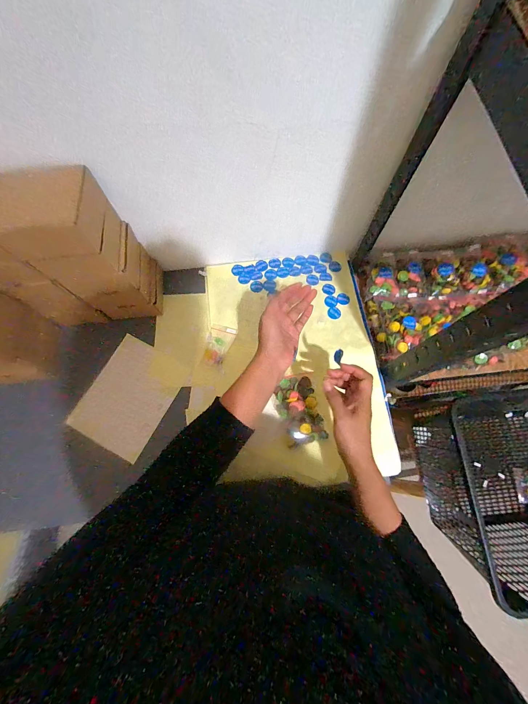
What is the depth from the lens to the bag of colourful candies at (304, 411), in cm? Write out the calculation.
Opposite edges: (287, 376), (308, 443)
True size across the line of sight ≈ 12.9 cm
Size in pixels = √((308 - 287)² + (443 - 376)²) = 70 px
Focal length ≈ 280 px
Depth = focal length · true size / size in pixels = 280 · 12.9 / 70 = 51.6 cm
